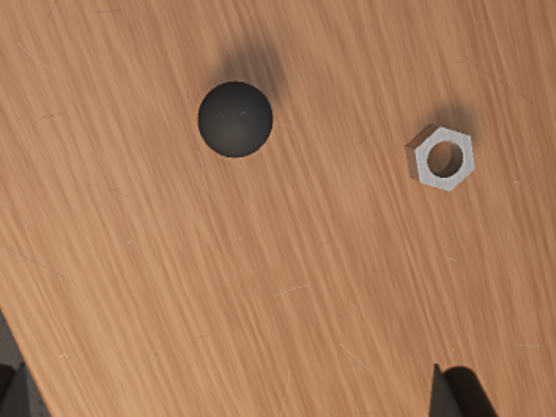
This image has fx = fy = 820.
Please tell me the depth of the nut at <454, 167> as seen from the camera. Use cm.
47.6 centimetres

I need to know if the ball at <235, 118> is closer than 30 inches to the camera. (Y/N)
Y

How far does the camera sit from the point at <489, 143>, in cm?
48.7 centimetres

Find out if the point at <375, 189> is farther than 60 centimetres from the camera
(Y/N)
N

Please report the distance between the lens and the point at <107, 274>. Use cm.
46.1 centimetres

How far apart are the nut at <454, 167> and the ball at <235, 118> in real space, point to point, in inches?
5.3 inches

